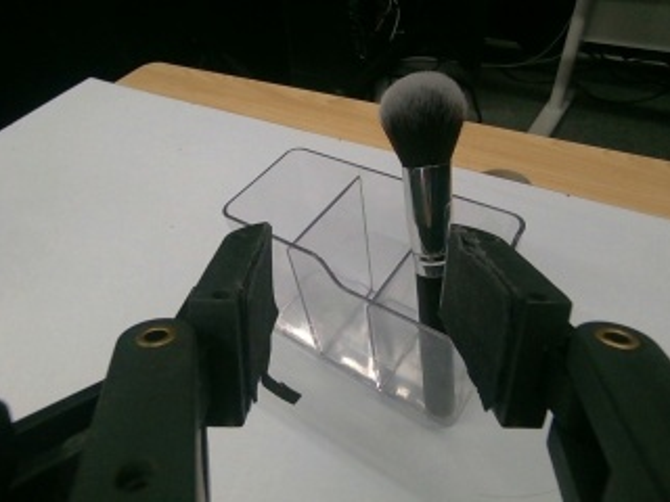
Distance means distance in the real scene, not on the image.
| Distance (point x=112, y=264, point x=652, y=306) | 37.5 cm |
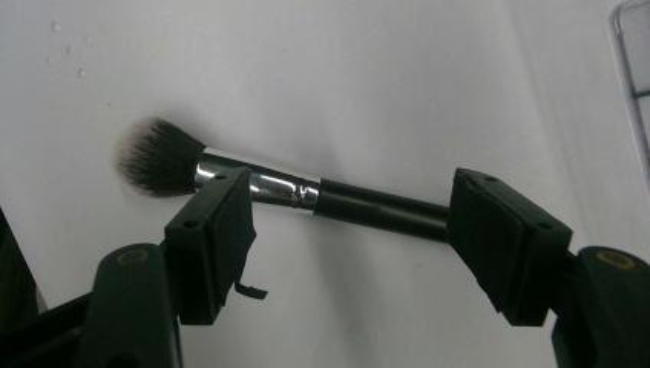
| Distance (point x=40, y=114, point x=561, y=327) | 20.1 cm |
